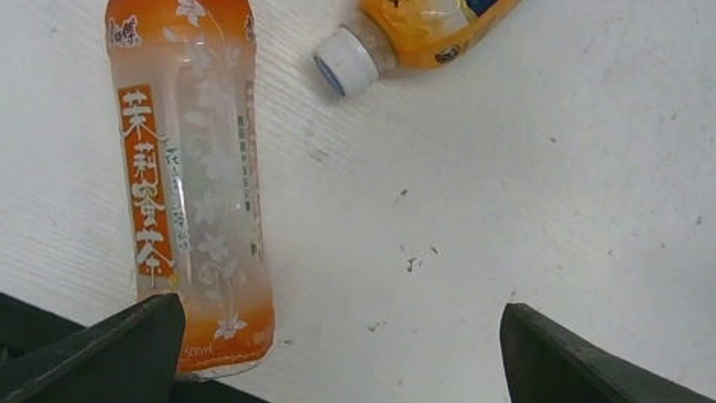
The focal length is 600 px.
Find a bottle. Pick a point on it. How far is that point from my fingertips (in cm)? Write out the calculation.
Where the fingertips would meet: pixel (338, 313), depth ≈ 14.9 cm
Bottle: pixel (177, 15), depth ≈ 23.6 cm
Forward = object depth - fingertip depth = 23.6 - 14.9 = 8.7 cm
Right of the fingertips ≈ -6.7 cm
Down from the fingertips ≈ -10.8 cm
Straight-line distance = √(forward² + right² + down²) = √(8.7² + (-6.7)² + (-10.8)²) = 15.4 cm
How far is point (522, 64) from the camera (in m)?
0.342
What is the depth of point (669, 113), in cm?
37.0
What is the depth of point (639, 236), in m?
0.380
